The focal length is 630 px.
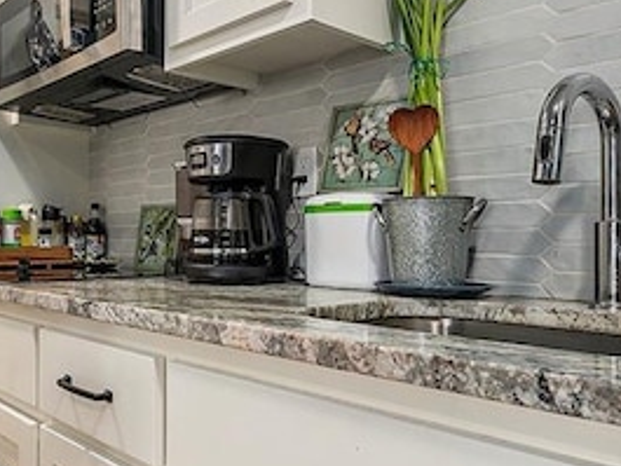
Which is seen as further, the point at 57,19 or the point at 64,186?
the point at 64,186

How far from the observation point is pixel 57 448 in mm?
1017

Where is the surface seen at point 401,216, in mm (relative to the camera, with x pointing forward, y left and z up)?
(1149, -141, 28)

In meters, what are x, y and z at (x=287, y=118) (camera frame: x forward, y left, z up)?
(1.53, 0.07, 0.27)

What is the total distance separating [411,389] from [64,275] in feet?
3.61

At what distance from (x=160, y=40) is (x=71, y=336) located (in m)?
0.75

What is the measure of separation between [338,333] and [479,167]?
0.68m

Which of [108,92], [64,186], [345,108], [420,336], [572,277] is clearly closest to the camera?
[420,336]

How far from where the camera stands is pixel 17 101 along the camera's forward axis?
1755 mm

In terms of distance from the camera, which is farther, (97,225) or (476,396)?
(97,225)

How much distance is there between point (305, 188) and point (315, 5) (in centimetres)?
44

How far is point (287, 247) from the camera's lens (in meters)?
1.48

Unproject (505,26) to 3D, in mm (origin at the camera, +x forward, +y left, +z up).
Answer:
(1230, -319, 361)

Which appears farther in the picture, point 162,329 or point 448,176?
point 448,176

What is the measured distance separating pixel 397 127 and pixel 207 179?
0.38 meters

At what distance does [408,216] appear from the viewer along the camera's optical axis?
1139 mm

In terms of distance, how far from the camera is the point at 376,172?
1372 millimetres

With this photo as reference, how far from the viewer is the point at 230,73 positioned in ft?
4.91

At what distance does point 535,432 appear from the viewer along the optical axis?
54 centimetres

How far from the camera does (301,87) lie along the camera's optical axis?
1509mm

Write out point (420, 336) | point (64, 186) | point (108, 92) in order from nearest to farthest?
1. point (420, 336)
2. point (108, 92)
3. point (64, 186)

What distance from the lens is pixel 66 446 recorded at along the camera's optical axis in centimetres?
100

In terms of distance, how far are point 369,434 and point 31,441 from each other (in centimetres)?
74
